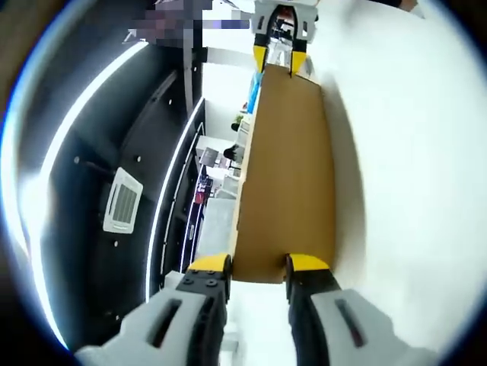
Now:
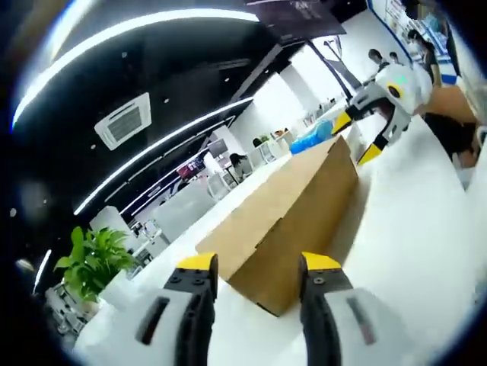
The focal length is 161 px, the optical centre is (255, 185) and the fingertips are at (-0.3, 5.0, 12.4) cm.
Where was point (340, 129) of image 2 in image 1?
[263, 61]
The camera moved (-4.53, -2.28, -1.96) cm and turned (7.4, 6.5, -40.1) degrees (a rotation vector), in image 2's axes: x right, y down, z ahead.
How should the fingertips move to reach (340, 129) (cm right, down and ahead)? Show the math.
In image 1: (263, 61)
Lens distortion: too large to triangulate
Estimated depth ≈ 23.4 cm
Right of the camera ≈ 14.6 cm
Down from the camera ≈ -9.6 cm
From the fingertips = (right, down, depth) − fingertips = (14.6, -9.6, 23.4) − (-0.3, 5.0, 12.4) = (14.9, -14.6, 11.0) cm
Between the fingers? no
